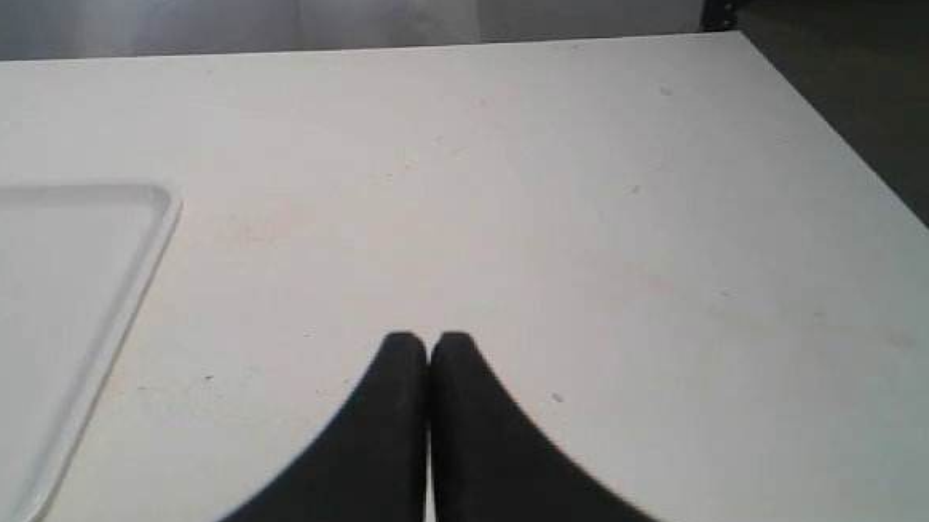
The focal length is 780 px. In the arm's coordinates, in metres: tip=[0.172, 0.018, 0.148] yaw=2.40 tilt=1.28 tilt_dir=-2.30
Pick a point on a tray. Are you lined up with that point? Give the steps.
Tray: at (131, 280)
Spot straight below the gripper: below the image
Offset right in the image ≈ -0.156 m
Offset up in the image ≈ 0.244 m
Image right, in the arm's axes = (cos(yaw), sin(yaw)) = (cos(2.40), sin(2.40)) = (-0.737, 0.675)
Image up, in the arm's axes = (-sin(yaw), cos(yaw)) = (-0.675, -0.737)
Move = offset right × image right + offset up × image up = -0.156 × (-0.737, 0.675) + 0.244 × (-0.675, -0.737) = (-0.050, -0.285) m
Target = tip + move = (0.172, 0.018) + (-0.050, -0.285) = (0.122, -0.267) m
Length of the move = √((-0.050)² + (-0.285)²) = 0.289 m
Lined up (within 0.02 m)? 0.289 ≥ 0.02, so no
